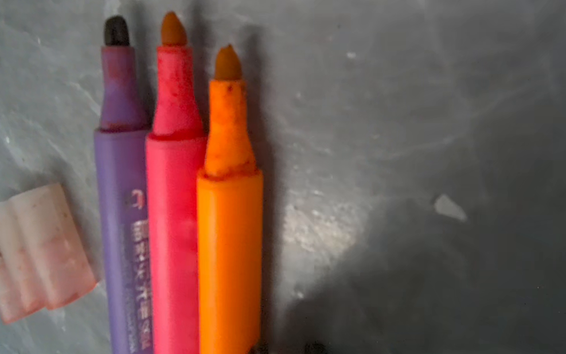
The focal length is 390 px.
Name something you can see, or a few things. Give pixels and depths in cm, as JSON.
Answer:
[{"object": "orange marker", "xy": [229, 259], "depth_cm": 8.8}]

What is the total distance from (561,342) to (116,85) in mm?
108

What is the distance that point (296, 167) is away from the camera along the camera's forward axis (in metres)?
0.089

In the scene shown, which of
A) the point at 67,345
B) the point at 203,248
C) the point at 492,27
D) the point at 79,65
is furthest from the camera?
the point at 67,345

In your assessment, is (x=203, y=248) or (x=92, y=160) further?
(x=92, y=160)

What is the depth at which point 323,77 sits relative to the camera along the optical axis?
0.264 feet

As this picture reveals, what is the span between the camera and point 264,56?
8.5cm

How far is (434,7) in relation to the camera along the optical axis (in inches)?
2.67

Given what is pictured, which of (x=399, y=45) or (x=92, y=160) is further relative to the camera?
(x=92, y=160)

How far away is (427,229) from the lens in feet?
0.260

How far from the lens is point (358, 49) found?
0.076 metres

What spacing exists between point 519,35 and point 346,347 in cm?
7.3

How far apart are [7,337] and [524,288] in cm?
20.3

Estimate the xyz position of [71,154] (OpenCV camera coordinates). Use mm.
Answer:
(-69, -8, 126)

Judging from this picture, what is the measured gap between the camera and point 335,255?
9.1 centimetres

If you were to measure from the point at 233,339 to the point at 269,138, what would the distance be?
1.78 inches

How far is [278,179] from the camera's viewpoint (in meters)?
0.092

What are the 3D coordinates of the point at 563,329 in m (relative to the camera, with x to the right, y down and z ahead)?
(0.051, 0.026, 0.073)
